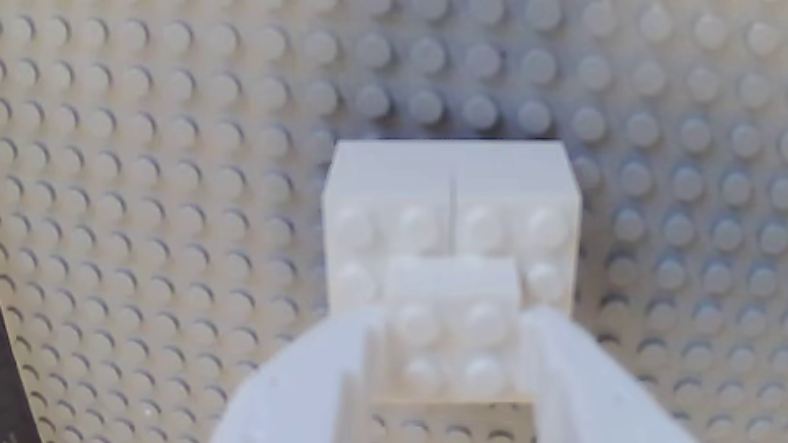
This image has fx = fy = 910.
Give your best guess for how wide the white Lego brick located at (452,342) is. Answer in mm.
16 mm
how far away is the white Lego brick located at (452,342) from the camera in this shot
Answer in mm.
113 mm
